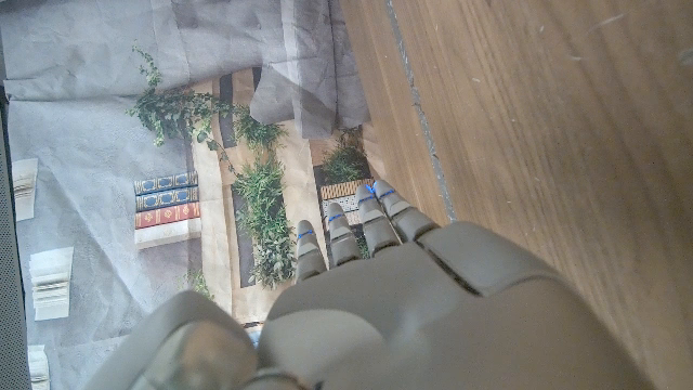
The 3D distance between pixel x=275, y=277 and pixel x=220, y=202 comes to 19.9 cm.
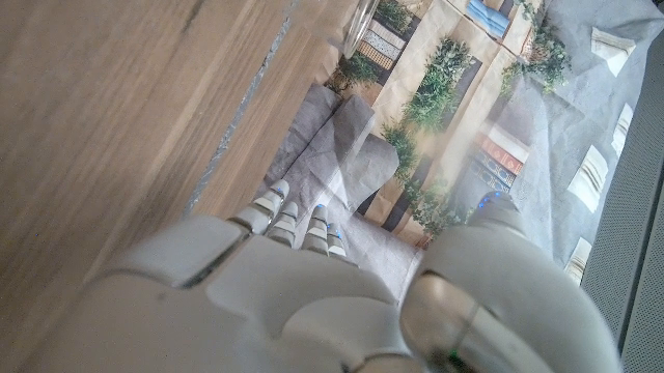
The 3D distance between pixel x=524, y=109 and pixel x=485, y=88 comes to 11.3 cm.
